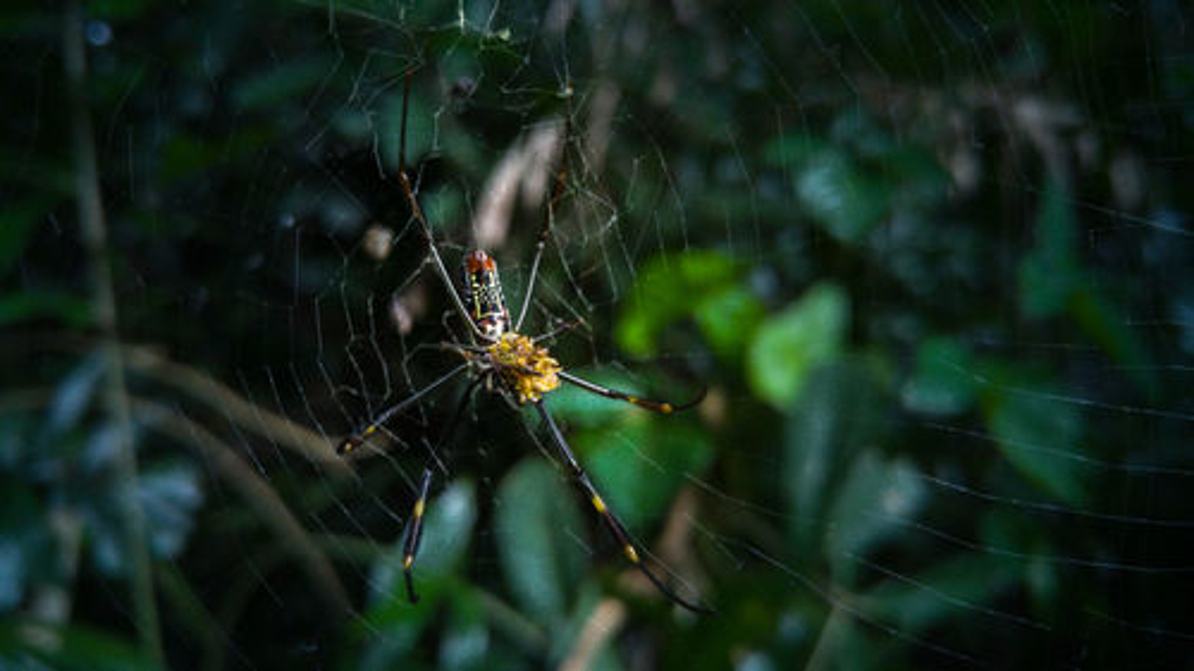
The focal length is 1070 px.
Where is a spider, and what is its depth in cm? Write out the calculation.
Position in the image: (505, 368)
Edge pixels: (404, 87), (696, 612)
Span in pixels = sqrt((696 - 404)**2 + (612 - 87)**2) = 601 px
Real span ~ 10.8 cm
Distance = focal length * real span / span in pixels = 1070 * 10.8 / 601 = 19.2 cm
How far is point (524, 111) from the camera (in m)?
0.189
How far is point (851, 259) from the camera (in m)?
0.185
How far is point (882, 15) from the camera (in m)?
0.189
